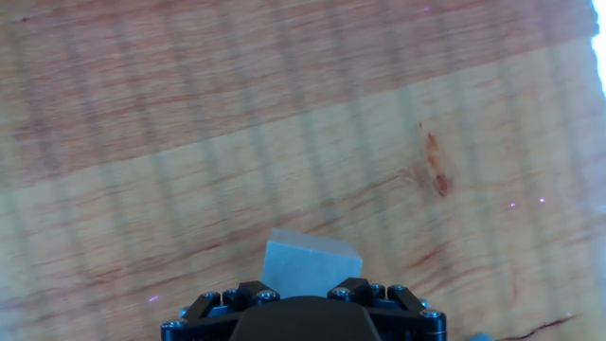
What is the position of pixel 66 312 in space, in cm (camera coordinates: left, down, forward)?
(19.1, 10.8, 34.1)

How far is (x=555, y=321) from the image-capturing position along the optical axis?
347 millimetres

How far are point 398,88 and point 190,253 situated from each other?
0.208m

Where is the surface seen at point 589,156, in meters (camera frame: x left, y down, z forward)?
(-0.223, -0.016, 0.338)

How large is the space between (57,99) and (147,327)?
0.190 meters

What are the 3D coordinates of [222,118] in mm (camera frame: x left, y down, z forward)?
(66, -45, 331)

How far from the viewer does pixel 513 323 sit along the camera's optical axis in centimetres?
34.6

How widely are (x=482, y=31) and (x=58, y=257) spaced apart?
0.373 meters

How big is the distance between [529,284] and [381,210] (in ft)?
0.439

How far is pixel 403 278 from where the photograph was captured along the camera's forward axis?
34.3 cm

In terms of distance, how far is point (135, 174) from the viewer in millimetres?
333

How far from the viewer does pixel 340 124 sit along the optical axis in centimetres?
33.3

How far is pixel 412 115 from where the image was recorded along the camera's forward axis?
333mm

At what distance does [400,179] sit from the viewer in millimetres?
337

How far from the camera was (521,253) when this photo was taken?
34.2 cm

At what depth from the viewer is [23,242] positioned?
336 millimetres

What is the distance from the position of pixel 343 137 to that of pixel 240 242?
11.6cm

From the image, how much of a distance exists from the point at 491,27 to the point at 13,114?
373mm
